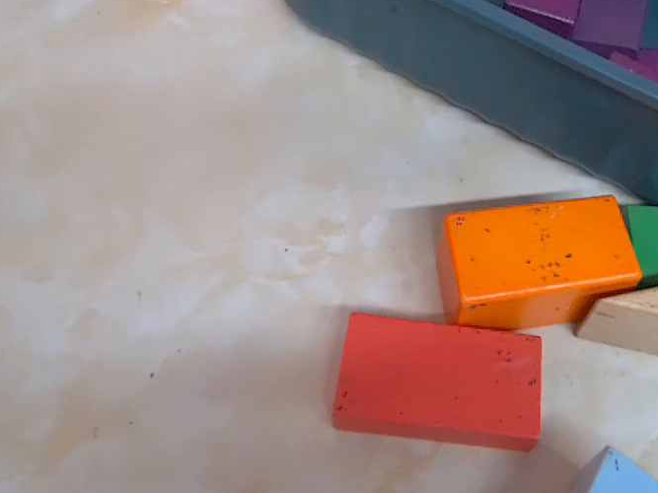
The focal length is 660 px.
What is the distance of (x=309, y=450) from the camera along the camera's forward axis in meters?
0.207

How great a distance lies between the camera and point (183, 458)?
0.209m

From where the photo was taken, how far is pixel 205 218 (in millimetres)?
243

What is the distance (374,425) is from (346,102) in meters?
0.120

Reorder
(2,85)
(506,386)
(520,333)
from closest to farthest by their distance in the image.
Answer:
(506,386)
(520,333)
(2,85)

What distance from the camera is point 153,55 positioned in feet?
0.910

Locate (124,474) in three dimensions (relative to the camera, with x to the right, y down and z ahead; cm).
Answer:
(-5.2, 5.7, 20.9)

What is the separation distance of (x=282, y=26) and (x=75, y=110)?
0.083m

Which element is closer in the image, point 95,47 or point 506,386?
point 506,386

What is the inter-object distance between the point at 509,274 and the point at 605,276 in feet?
0.098

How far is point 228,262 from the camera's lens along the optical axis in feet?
0.772

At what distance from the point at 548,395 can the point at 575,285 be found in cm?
3.6

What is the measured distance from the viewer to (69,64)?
27.7 centimetres

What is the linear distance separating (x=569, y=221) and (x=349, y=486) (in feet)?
0.321

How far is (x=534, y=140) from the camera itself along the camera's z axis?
241 mm

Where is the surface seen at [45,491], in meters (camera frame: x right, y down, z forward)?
(-0.072, 0.059, 0.209)

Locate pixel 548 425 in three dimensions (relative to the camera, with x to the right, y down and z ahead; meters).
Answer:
(0.069, 0.052, 0.203)

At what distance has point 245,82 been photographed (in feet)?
0.884

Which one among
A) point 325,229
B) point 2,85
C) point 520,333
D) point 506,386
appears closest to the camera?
point 506,386

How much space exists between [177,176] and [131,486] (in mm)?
95

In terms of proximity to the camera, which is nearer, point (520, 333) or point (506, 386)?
point (506, 386)

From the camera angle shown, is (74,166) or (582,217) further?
(74,166)

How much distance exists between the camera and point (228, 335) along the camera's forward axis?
22.4 centimetres
